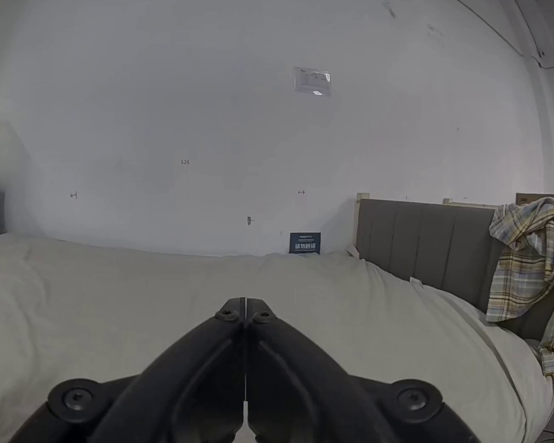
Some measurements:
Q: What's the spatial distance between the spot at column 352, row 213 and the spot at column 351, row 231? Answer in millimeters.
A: Roughly 103 millimeters
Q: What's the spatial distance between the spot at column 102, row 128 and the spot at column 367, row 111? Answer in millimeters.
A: Roughly 1540 millimeters
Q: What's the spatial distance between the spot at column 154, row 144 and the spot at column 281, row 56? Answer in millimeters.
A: Roughly 859 millimeters
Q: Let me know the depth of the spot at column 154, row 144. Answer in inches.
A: Roughly 42.1 inches
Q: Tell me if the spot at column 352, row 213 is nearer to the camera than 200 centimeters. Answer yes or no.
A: Yes
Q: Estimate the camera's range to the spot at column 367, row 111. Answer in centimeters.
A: Roughly 131.4 centimeters
